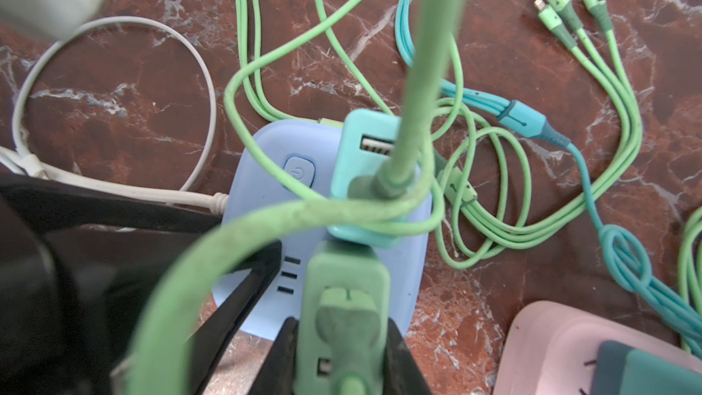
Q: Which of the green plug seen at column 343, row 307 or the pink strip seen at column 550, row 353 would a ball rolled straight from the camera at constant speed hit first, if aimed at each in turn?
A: the green plug
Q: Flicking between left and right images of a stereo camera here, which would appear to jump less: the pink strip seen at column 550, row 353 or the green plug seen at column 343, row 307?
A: the pink strip
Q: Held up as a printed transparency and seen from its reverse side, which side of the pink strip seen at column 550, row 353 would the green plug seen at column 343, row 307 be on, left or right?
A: right
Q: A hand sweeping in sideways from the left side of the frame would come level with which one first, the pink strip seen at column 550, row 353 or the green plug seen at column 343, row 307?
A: the green plug
